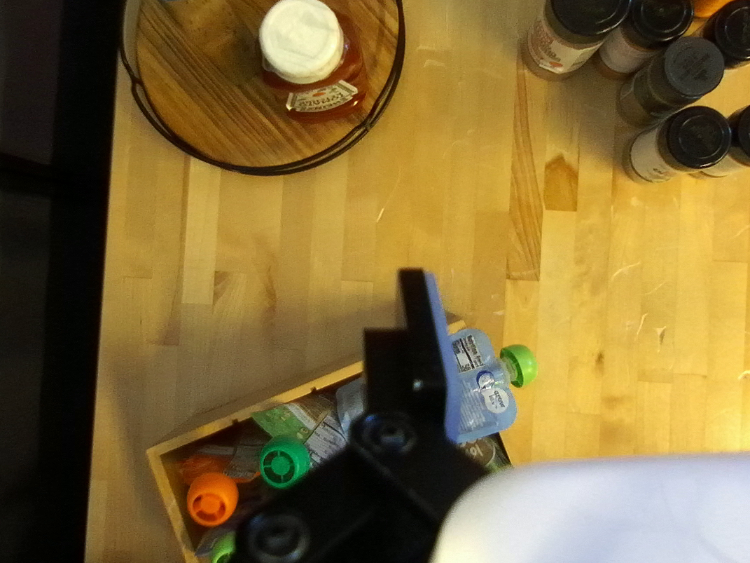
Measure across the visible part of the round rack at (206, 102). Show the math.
True size ≈ 25.0 cm
Opposite edges: (119, 56), (403, 16)
Size in pixels = √((403 − 119)² + (56 − 16)²) = 287 px
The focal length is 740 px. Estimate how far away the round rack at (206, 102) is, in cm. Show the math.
Distance = focal length × true size ÷ size in pixels = 740 × 25.0 ÷ 287 = 64.5 cm
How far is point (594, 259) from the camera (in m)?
0.624
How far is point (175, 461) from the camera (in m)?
0.557
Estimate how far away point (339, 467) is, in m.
0.107
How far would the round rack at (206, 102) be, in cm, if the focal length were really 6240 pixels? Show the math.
Distance = focal length × true size ÷ size in pixels = 6240 × 25.0 ÷ 287 = 543.6 cm
